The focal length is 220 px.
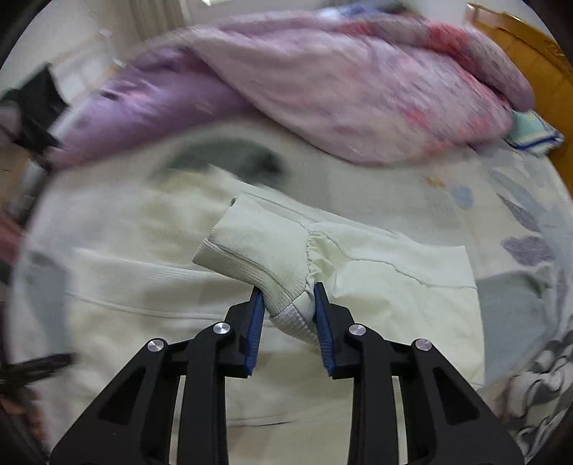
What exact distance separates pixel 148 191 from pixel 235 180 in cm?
21.9

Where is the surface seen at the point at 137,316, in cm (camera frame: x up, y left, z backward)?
(-11.6, 20.9, -24.2)

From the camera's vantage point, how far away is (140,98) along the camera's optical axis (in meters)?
0.498

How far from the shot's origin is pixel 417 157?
0.379m

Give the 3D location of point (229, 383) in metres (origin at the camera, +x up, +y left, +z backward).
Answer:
(-0.187, 0.071, -0.222)

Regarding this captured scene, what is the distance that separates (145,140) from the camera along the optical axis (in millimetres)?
461

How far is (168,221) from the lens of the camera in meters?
0.306

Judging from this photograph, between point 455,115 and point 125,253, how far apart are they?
0.712 m

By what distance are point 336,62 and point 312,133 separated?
0.630 feet

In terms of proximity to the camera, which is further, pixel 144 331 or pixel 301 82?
pixel 301 82

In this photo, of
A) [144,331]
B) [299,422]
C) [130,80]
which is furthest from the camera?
[130,80]

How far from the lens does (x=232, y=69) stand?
40.2 cm

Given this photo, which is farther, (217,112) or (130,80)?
(130,80)

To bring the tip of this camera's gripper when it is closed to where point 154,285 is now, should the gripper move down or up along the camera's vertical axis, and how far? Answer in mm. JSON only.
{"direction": "down", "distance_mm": 35}

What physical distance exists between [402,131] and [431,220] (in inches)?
6.89

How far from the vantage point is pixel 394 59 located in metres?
0.351

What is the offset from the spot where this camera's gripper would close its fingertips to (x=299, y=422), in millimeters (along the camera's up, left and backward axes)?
(-190, -15, -63)

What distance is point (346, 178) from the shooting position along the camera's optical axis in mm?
363

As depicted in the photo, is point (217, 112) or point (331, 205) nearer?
point (331, 205)

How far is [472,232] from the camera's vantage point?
0.289m

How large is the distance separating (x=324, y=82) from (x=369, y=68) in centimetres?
11.8

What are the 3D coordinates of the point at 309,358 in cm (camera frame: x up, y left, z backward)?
(-14.6, -2.8, -22.8)

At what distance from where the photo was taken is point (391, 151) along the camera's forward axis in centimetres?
36.4

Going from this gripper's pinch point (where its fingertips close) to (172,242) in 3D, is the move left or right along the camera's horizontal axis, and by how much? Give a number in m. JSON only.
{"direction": "left", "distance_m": 0.166}

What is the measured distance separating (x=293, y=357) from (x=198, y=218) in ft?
0.748

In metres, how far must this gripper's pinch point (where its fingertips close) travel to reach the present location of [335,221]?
0.204

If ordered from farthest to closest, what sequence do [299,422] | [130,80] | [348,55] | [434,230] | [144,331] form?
[130,80] > [348,55] > [434,230] > [144,331] > [299,422]
